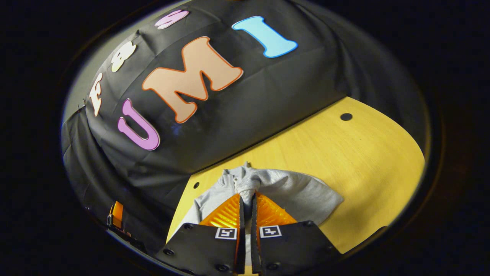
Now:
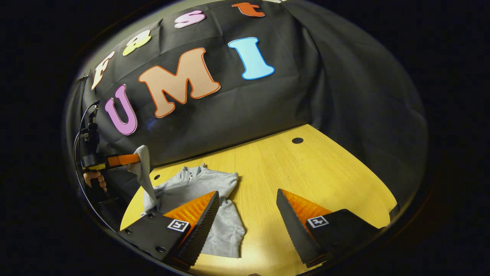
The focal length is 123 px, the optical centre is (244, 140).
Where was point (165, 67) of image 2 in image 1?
[169, 66]
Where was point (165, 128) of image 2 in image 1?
[192, 132]
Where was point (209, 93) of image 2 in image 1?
[232, 81]
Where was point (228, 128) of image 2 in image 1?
[266, 116]
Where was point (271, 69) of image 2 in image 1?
[294, 43]
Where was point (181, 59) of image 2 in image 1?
[184, 54]
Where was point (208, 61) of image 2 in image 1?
[217, 47]
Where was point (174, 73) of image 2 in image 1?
[182, 69]
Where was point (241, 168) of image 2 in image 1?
[293, 161]
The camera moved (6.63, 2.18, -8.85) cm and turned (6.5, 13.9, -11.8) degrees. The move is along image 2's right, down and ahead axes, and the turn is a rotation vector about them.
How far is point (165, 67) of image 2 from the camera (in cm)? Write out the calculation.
Same point in image 1: (169, 66)
Lens distortion: too large to triangulate
Depth by eye ~ 43.2 cm
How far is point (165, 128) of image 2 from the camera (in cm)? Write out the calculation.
Same point in image 1: (192, 132)
Lens distortion: too large to triangulate
Depth by eye ~ 58.7 cm
